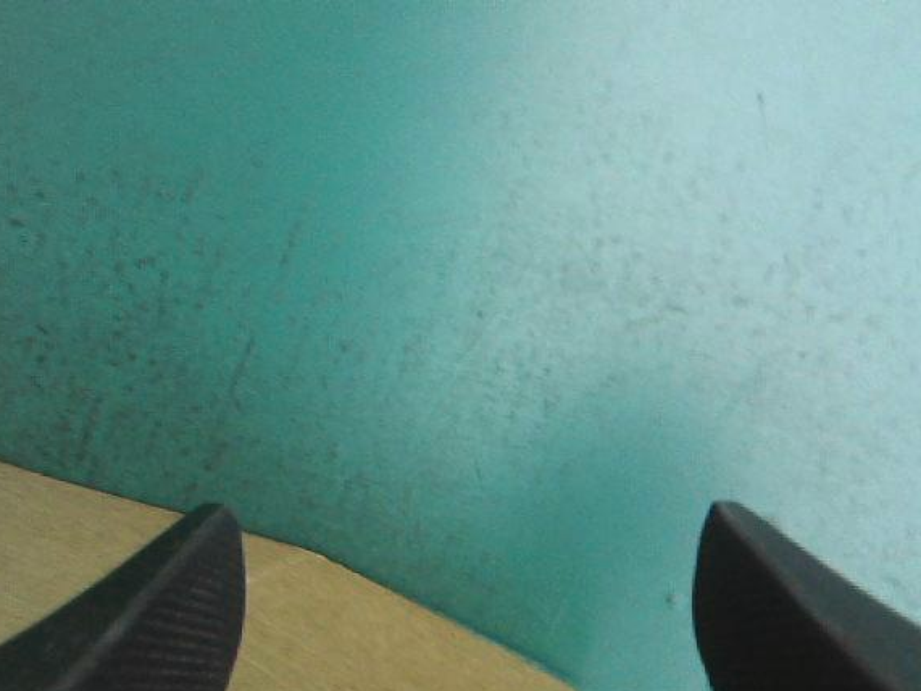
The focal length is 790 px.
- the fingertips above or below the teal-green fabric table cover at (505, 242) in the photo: below
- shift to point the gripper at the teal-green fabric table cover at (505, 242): right 1.6 centimeters / up 0.9 centimeters
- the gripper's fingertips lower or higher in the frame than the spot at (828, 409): lower
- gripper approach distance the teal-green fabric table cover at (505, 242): 17.4 centimeters
